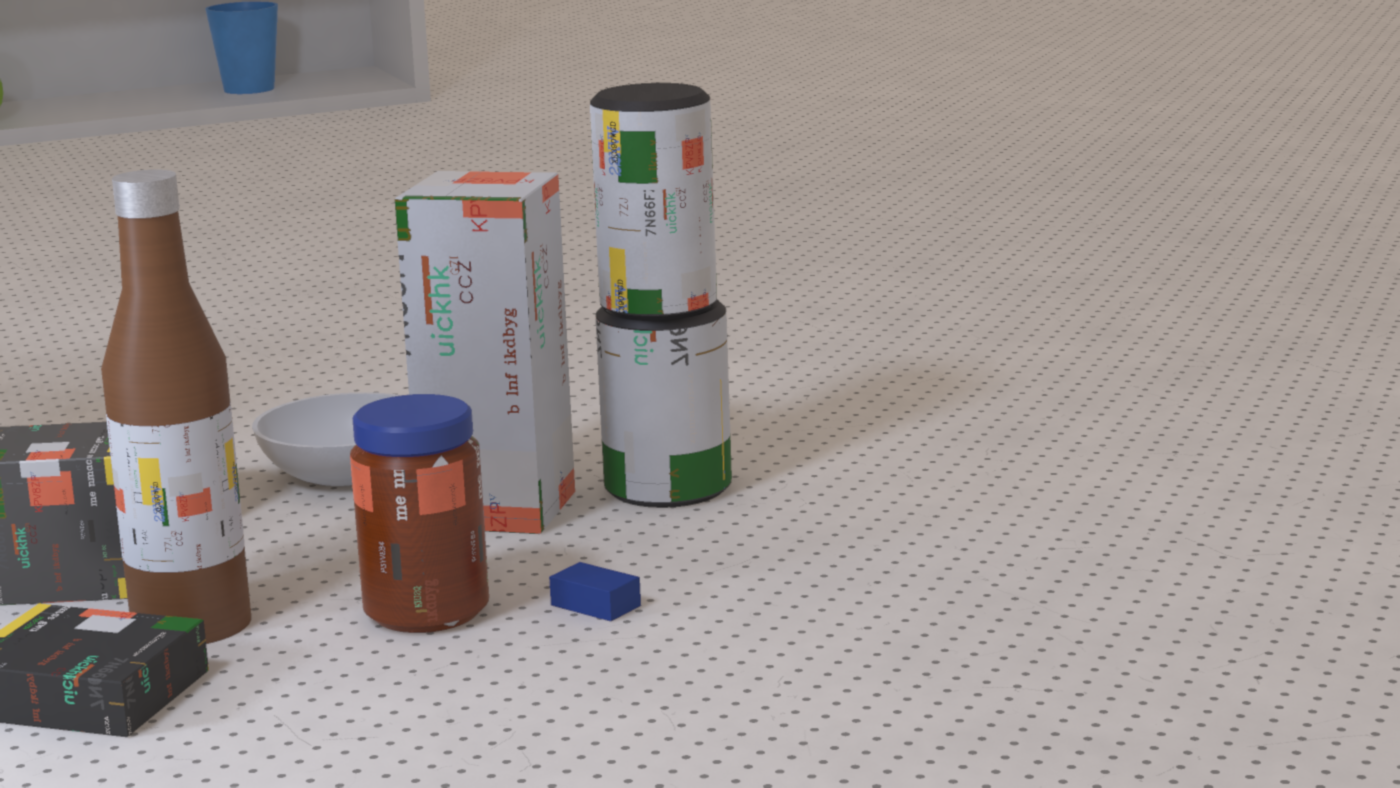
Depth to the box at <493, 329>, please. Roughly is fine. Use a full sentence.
The distance from the camera to the box at <493, 329> is 4ft.

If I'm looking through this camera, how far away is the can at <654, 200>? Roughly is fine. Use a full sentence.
The can at <654, 200> has a depth from the camera of 4ft.

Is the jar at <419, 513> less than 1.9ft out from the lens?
No

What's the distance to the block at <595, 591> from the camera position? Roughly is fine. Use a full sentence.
The camera is separated from the block at <595, 591> by 4ft.

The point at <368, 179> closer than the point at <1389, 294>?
No

